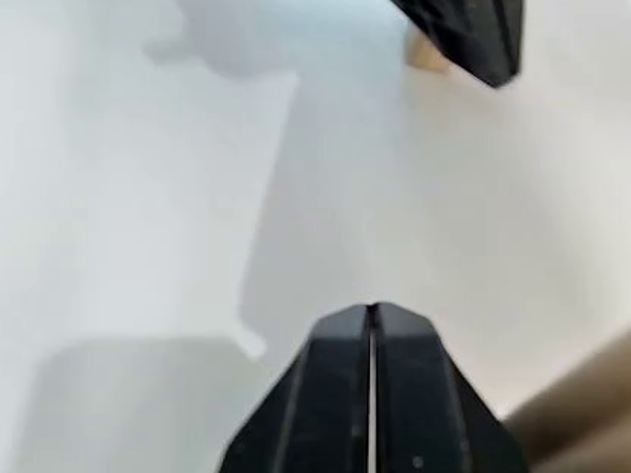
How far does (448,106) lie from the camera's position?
17.5 cm

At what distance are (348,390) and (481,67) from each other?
0.11 m

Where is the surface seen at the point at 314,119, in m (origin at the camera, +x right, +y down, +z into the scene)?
(0.000, -0.039, 0.162)

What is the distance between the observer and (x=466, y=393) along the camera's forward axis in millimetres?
65

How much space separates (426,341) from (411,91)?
126mm

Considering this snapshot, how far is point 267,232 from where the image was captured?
5.11 inches

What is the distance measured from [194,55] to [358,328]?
0.433ft

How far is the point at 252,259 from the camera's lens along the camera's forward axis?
0.406 feet

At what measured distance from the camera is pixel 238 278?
120 mm

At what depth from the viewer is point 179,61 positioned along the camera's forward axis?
17.4 cm

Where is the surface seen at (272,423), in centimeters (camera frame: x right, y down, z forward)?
(-0.6, 2.8, 6.6)

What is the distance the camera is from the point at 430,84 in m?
0.18

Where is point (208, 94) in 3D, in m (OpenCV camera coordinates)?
(-0.035, -0.046, 0.164)

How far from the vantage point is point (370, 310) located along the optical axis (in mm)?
93

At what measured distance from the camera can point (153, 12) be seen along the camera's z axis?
0.628 ft
